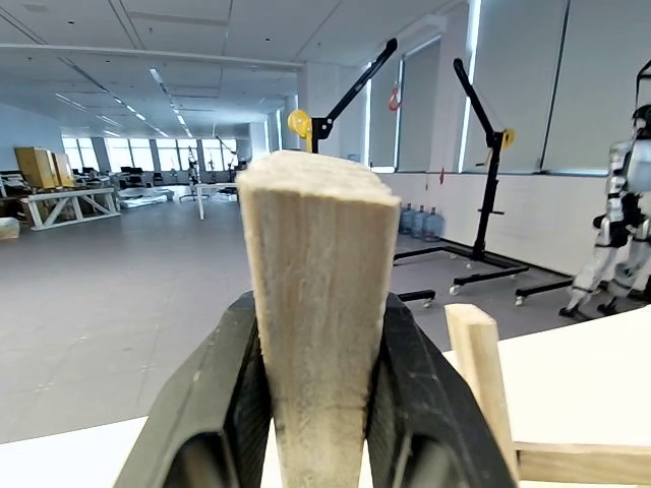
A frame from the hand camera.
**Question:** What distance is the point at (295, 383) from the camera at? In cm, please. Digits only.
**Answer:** 7

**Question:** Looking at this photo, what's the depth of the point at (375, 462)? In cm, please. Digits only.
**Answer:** 6

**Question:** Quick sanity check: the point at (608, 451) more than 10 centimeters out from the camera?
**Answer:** yep

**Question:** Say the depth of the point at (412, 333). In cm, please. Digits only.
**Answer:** 7

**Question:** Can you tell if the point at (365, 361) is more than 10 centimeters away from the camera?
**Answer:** nope

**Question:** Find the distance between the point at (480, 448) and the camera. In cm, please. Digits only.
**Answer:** 5

